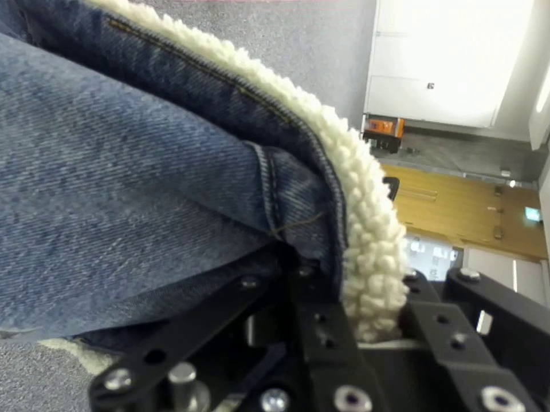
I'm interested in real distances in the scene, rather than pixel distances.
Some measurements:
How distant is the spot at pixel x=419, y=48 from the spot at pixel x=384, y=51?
The vector from the spot at pixel x=384, y=51 to the spot at pixel x=419, y=48 has a length of 0.51m.
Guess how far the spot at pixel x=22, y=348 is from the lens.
By my estimate, the spot at pixel x=22, y=348 is 1.64m from the camera.
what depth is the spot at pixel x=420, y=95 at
The spot at pixel x=420, y=95 lies at roughly 6.53m from the camera.
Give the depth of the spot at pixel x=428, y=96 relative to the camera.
Relative to the camera, the spot at pixel x=428, y=96 sits at a depth of 6.50m.
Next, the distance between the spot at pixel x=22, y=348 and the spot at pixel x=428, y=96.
The segment joining the spot at pixel x=22, y=348 and the spot at pixel x=428, y=96 has a length of 6.47m.
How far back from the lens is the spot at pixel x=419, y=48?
The picture puts the spot at pixel x=419, y=48 at a depth of 6.18m.
